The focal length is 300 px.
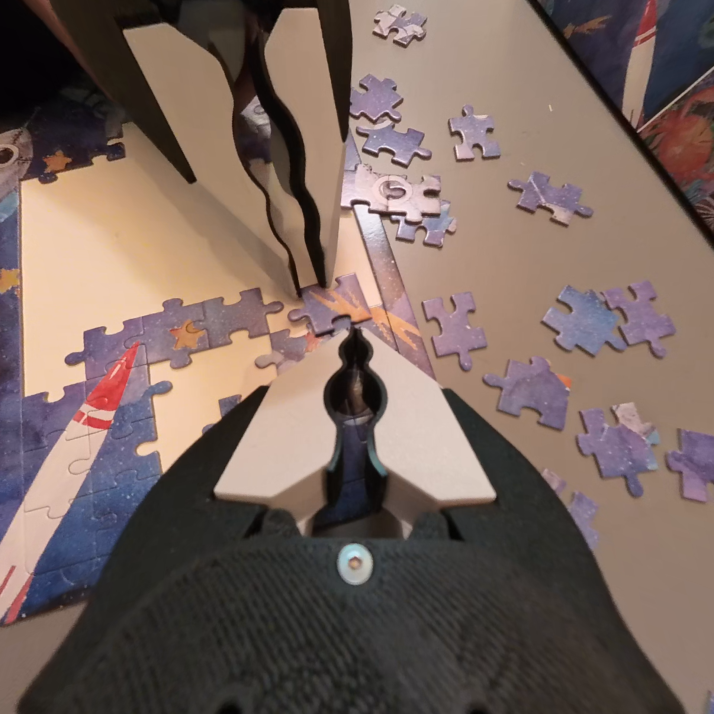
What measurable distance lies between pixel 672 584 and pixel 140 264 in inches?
11.88

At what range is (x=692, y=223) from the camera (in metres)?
0.17

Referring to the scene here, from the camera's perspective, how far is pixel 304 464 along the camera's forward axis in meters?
0.07

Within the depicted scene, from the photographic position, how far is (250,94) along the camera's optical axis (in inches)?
5.89

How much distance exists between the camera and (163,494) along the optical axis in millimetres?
64

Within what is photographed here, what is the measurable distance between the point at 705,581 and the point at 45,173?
1.322ft

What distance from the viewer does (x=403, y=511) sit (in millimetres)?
72

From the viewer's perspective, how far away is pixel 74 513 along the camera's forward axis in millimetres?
138

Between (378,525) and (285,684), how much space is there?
0.11m

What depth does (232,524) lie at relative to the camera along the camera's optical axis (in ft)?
0.19

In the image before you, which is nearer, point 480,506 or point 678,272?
point 480,506

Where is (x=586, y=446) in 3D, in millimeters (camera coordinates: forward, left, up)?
(144, -110, -43)

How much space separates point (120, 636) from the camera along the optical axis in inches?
1.67

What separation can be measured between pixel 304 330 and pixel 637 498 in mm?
179

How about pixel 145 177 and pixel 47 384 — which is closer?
pixel 47 384

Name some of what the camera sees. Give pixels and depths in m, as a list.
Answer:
- printed picture board (676, 116): 0.169 m

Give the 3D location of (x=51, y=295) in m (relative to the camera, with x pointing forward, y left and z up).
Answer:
(0.163, 0.167, 0.034)

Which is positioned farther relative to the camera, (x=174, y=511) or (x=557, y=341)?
(x=557, y=341)
